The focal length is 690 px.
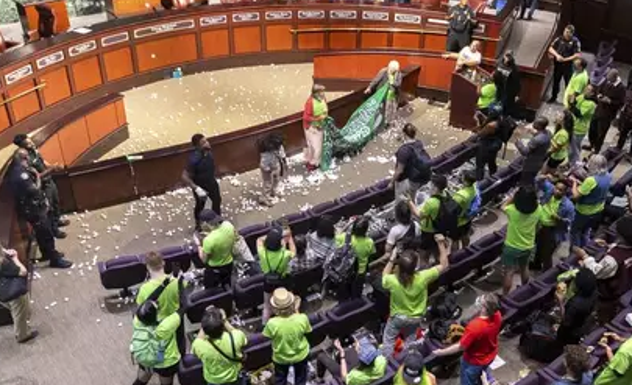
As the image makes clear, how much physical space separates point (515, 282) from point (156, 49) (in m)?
9.15

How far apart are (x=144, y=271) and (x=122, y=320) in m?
0.61

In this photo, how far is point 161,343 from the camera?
6074 mm

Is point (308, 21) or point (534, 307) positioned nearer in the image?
point (534, 307)

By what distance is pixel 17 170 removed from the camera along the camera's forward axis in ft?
27.1

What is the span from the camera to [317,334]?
6.96m

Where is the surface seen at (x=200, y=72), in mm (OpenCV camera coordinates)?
(-2484, -2597, 15167)

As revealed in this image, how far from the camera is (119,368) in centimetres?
730

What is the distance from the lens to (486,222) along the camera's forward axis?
32.7 feet

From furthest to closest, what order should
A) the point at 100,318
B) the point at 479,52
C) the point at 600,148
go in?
1. the point at 479,52
2. the point at 600,148
3. the point at 100,318

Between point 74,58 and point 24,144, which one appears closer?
point 24,144

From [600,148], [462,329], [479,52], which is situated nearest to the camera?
[462,329]

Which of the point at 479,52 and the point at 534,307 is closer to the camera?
the point at 534,307

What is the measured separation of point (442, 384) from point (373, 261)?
1558 millimetres

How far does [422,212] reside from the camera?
8.00 metres

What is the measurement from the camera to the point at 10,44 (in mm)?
13441

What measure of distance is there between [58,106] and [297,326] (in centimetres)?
876

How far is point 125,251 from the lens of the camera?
30.6 feet

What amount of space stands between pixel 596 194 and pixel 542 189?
64 centimetres

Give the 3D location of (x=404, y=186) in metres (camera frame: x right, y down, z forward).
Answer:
(1.19, -0.08, 9.15)

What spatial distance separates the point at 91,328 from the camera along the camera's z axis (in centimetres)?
788

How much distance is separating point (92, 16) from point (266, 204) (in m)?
9.75

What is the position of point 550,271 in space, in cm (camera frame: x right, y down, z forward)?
(266, 90, 764)
